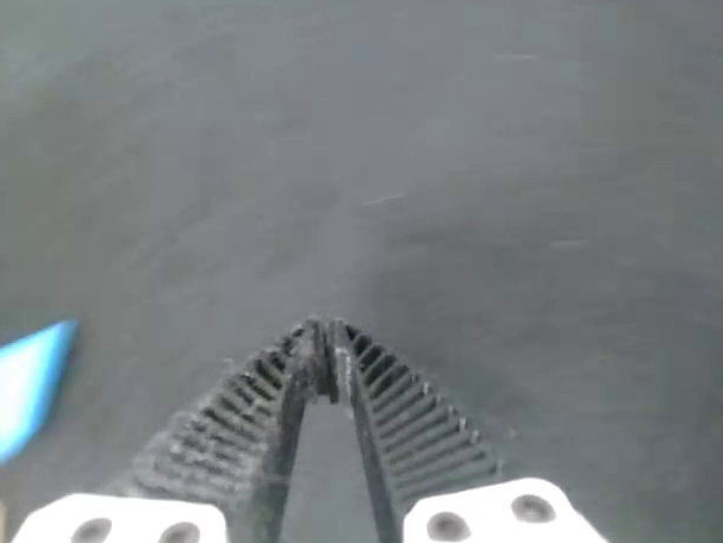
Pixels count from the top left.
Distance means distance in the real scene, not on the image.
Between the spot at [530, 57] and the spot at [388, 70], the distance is 0.037 m.
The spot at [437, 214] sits 0.143 m from the camera.
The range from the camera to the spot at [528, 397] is 0.146 m.
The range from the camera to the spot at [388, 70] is 0.141 m.
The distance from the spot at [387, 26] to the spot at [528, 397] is 0.106 m.
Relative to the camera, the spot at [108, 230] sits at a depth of 0.145 m.
